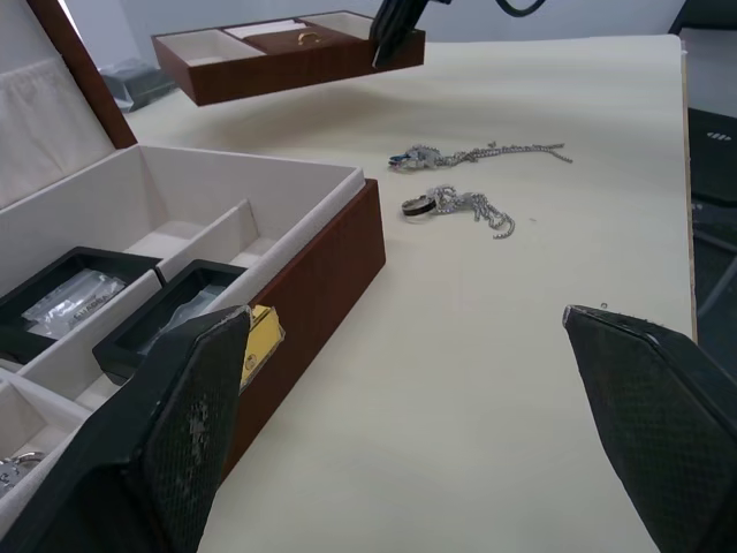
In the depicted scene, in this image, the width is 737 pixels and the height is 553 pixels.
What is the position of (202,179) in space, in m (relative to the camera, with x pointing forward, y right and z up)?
(0.267, -0.099, 0.057)

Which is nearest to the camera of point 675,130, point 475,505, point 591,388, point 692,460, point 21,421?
point 692,460

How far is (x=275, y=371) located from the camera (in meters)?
0.173

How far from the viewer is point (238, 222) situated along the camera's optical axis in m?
0.257

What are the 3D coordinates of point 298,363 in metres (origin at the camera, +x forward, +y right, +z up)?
(0.188, -0.029, -0.036)

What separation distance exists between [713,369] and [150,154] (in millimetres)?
293

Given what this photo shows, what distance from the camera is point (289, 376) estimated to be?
0.183 meters

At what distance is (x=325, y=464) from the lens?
6.31 inches

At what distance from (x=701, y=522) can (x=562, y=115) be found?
0.383 meters

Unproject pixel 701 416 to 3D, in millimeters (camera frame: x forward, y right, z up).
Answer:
(61, 45, -19)

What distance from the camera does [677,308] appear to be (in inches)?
7.86

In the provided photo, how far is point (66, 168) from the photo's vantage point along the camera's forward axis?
269 millimetres

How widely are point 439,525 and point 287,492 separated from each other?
0.170 ft

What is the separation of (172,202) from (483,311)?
0.685 ft

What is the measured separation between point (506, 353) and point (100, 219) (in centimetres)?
23.9

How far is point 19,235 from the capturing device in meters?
0.229

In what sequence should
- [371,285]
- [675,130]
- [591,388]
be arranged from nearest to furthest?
[591,388] < [371,285] < [675,130]

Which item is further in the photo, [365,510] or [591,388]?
[365,510]

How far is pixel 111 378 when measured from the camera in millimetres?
189

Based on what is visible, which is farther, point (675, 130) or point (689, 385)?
point (675, 130)

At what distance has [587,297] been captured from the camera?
0.211 meters

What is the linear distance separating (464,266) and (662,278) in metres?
0.094

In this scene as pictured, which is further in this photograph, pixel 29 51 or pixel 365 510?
pixel 29 51
